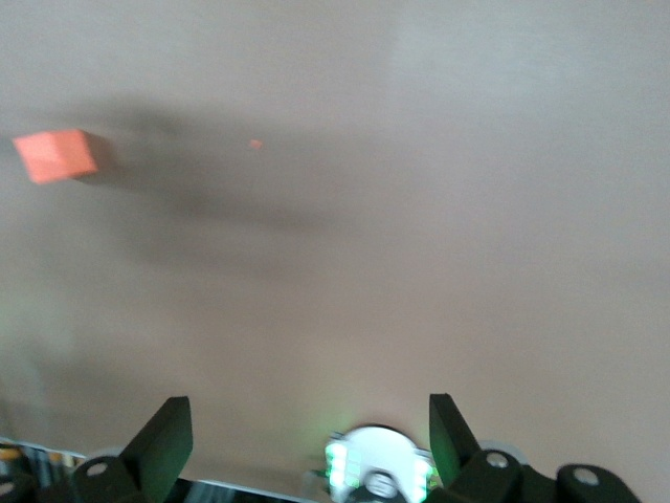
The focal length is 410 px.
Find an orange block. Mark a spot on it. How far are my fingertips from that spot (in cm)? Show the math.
Where the fingertips would meet: pixel (311, 400), depth ≈ 16.4 cm
Orange block: pixel (54, 156), depth ≈ 58.4 cm
Ahead = object depth − fingertip depth = 58.4 − 16.4 = 42.0 cm
Right of the fingertips ≈ -40.1 cm
Down from the fingertips ≈ -20.0 cm
Straight-line distance = √(ahead² + right² + down²) = √(42.0² + (-40.1)² + (-20.0)²) = 61.4 cm
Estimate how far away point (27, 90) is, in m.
0.613
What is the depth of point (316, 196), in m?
0.612
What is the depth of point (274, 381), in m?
0.763
